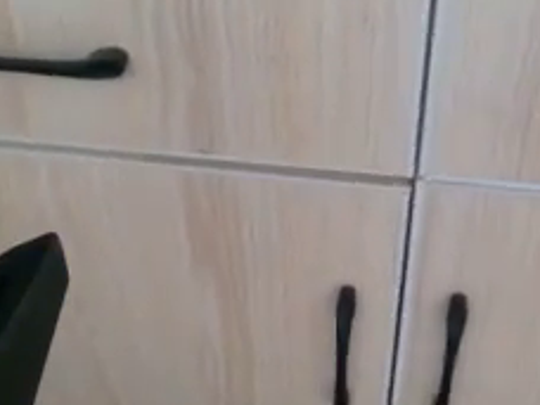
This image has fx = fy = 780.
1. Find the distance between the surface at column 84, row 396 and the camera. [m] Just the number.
0.576
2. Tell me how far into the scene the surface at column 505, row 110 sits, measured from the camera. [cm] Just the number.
34.7
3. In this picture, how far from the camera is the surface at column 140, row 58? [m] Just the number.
0.360
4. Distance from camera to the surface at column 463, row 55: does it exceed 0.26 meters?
Yes
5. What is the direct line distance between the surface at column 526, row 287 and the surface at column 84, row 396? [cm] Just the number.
33.6
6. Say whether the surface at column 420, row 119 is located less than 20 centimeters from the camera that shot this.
No
